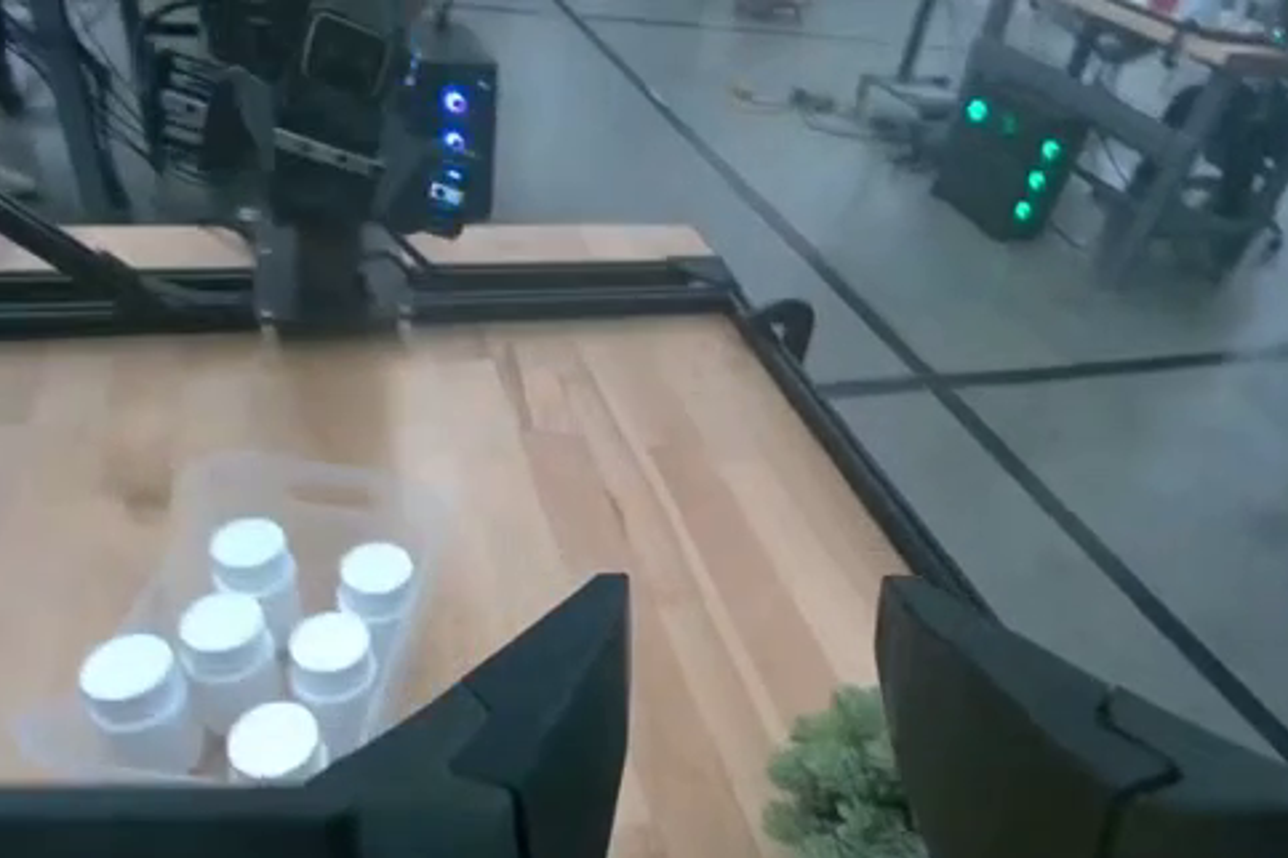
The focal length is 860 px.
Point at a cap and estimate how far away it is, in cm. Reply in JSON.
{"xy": [278, 755], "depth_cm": 35.8}
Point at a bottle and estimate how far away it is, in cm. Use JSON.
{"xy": [129, 675], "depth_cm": 37.3}
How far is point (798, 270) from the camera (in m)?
3.079
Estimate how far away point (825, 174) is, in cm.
385.0
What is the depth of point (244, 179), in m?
0.472
